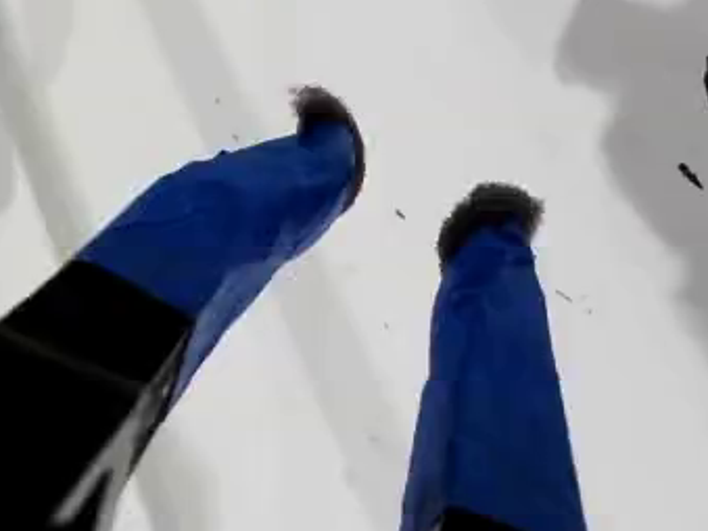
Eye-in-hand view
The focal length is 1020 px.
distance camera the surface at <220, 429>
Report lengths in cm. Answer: 39.8cm.
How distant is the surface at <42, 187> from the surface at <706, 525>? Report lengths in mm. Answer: 376mm.
